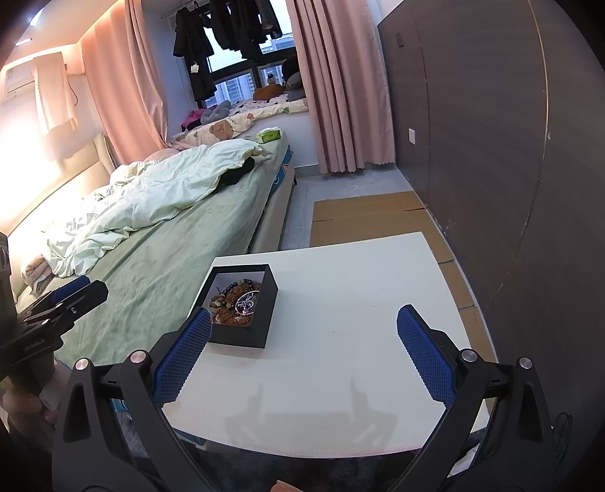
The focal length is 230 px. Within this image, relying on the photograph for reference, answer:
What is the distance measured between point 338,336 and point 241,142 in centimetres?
91.3

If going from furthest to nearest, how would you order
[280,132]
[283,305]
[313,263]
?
1. [280,132]
2. [313,263]
3. [283,305]

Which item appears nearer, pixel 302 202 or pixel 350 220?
pixel 350 220

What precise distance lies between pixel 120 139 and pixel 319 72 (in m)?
2.010

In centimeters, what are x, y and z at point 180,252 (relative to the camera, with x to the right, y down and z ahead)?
(-33.0, 2.8, 56.3)

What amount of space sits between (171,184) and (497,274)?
1250mm

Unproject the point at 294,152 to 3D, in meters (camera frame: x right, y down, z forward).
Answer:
(-0.073, -0.741, 1.822)

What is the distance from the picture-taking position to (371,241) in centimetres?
43.9

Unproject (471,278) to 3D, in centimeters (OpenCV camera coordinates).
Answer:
(68.3, 14.6, 75.4)

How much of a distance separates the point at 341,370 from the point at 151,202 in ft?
2.834

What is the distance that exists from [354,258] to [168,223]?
684mm

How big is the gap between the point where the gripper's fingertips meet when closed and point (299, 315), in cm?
22.9

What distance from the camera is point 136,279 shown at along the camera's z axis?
0.503 meters

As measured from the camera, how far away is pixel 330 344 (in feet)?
0.964

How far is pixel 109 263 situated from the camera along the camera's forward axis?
0.621 meters

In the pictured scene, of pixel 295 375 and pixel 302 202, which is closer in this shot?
pixel 295 375

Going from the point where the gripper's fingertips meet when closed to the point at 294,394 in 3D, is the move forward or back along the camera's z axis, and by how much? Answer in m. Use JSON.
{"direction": "forward", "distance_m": 0.115}

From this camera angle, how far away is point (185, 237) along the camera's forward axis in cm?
62.6

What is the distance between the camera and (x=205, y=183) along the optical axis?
828 millimetres

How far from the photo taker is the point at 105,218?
2.499 ft

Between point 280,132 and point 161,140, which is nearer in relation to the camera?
point 280,132

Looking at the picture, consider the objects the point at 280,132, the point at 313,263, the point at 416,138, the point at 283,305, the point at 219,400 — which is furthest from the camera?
the point at 280,132

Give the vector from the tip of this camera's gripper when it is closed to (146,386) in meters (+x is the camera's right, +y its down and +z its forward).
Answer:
(-0.050, 0.008, -0.080)

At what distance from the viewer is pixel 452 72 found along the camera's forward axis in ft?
1.836

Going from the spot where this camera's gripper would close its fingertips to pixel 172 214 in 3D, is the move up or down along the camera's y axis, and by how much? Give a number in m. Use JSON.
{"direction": "up", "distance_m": 0.139}

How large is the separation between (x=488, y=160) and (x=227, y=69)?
111.38 inches

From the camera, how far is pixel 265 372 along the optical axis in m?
0.277
